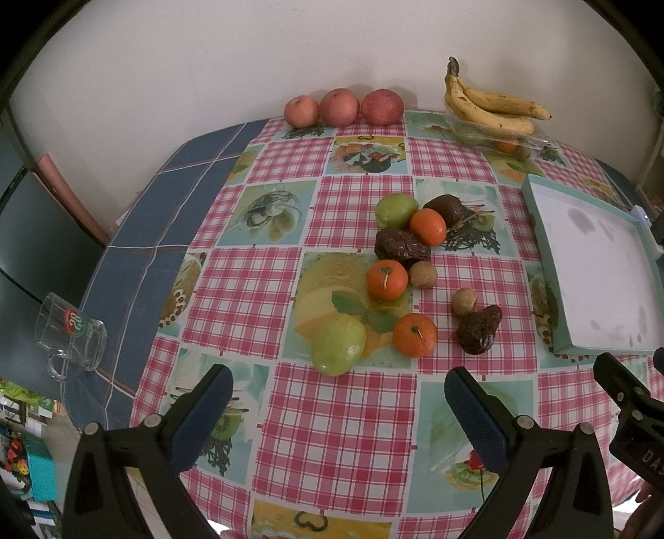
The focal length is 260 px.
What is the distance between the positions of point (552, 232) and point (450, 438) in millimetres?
269

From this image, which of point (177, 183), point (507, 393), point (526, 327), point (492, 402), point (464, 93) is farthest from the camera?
point (177, 183)

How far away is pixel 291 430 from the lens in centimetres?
18.6

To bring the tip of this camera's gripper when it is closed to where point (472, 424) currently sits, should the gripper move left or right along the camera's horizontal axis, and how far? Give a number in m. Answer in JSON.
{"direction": "right", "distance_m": 0.050}

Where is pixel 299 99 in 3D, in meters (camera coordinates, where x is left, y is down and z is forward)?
(0.069, -0.364, 0.379)

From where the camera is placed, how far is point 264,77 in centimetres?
38.8

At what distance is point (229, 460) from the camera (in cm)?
17.4

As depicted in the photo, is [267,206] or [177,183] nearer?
[267,206]

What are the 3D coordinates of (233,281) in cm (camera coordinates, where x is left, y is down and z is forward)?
(11.4, -1.1, 26.8)

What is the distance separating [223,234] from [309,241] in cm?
12.5

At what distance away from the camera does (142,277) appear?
0.300m

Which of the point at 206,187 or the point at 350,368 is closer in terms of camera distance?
the point at 350,368

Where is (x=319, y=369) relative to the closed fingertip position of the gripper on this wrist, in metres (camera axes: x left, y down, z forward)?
(0.012, 0.025, 0.058)

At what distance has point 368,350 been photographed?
0.213m

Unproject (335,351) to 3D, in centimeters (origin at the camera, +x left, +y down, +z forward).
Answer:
(0.0, 4.4, 18.4)

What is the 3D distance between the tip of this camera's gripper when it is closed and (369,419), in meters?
0.090

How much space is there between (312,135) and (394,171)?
190 mm

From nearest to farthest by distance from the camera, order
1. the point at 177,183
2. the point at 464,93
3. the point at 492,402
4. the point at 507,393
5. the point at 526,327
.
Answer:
1. the point at 492,402
2. the point at 507,393
3. the point at 526,327
4. the point at 464,93
5. the point at 177,183

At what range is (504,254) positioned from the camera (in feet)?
0.768

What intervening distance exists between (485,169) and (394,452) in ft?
1.212

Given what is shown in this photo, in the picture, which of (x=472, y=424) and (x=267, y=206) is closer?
(x=472, y=424)

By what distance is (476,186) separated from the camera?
281 millimetres

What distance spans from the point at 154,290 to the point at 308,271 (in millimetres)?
221

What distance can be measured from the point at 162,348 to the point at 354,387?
221 mm

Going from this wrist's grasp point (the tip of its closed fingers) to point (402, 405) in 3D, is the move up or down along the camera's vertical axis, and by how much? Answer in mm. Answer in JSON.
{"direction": "down", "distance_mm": 57}

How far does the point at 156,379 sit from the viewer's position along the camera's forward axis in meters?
0.221

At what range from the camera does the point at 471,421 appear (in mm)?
76
